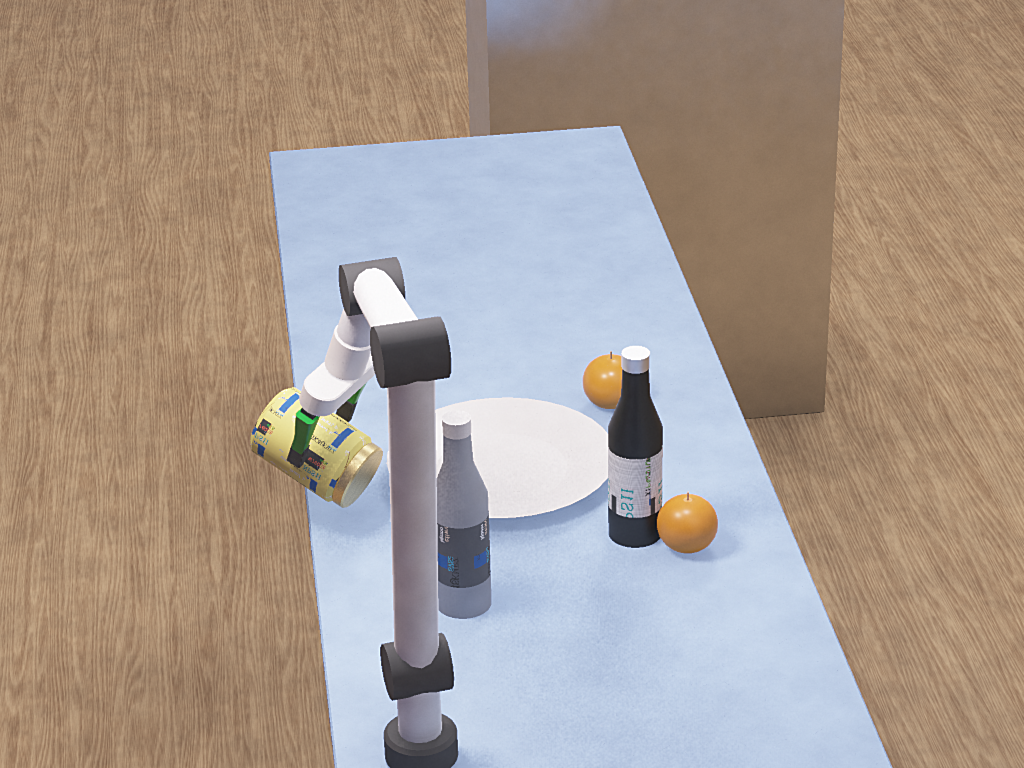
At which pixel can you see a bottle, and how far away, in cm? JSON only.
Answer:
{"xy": [635, 457], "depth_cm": 260.2}

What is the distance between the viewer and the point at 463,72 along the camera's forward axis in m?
5.666

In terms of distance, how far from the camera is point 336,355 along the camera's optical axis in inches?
100.80

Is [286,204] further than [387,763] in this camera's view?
Yes

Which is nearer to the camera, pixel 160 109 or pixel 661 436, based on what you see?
pixel 661 436

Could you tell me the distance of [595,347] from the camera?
305.8 centimetres

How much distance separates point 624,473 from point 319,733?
106.7 centimetres

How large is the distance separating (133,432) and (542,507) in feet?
5.625

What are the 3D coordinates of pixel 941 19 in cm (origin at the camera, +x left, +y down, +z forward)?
(-105.3, -89.4, 588.9)

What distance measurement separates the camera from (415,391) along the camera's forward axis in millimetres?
2079

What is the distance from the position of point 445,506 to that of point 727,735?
37.5 cm

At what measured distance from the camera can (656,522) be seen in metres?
2.656

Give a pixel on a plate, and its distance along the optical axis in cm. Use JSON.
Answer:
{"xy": [531, 453], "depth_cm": 283.1}

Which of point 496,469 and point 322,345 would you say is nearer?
point 496,469

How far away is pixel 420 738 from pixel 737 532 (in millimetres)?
532

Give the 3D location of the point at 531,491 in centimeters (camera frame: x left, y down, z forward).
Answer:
(-2.2, 12.3, 275.9)

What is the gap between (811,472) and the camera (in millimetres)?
4101

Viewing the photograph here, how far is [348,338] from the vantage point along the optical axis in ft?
8.336

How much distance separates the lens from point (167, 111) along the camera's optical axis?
18.062ft
